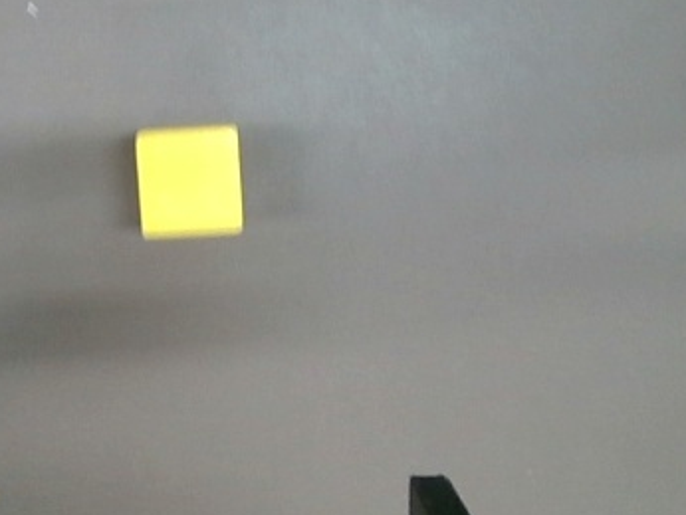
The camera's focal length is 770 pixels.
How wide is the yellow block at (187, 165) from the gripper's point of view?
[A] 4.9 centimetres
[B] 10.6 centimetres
[A] 4.9 centimetres

